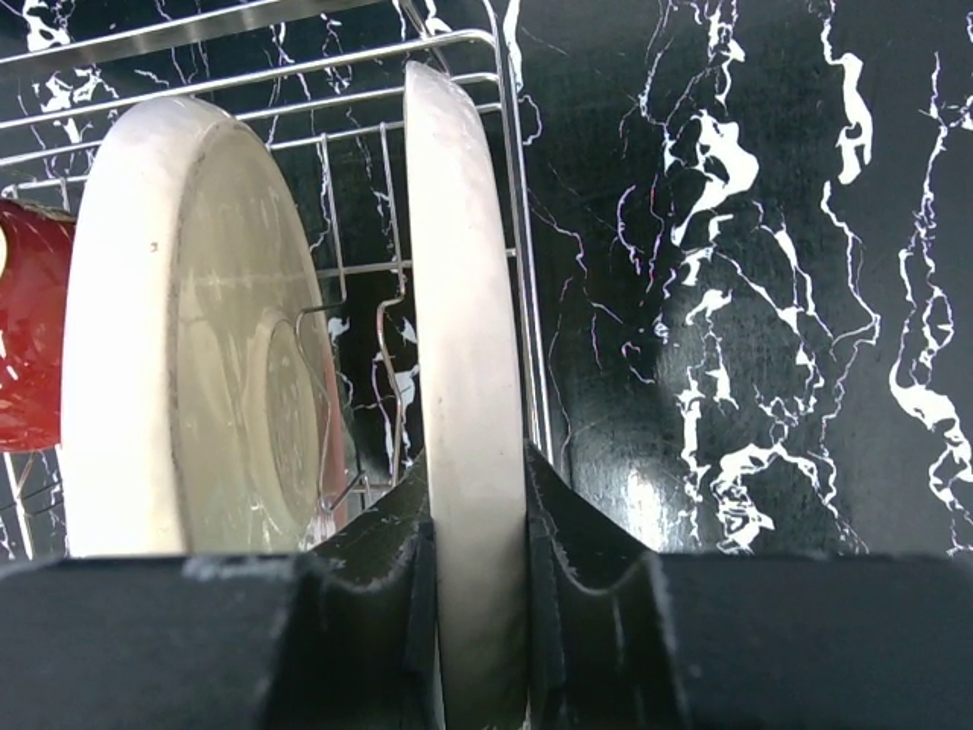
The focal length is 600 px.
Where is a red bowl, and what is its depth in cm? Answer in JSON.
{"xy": [35, 234], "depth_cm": 23.9}
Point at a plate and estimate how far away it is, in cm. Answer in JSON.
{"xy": [461, 274], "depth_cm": 9.5}
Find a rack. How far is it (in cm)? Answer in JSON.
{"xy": [472, 49], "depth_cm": 27.7}
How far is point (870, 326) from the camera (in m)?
0.262
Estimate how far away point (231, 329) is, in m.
0.153
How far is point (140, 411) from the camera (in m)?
0.107
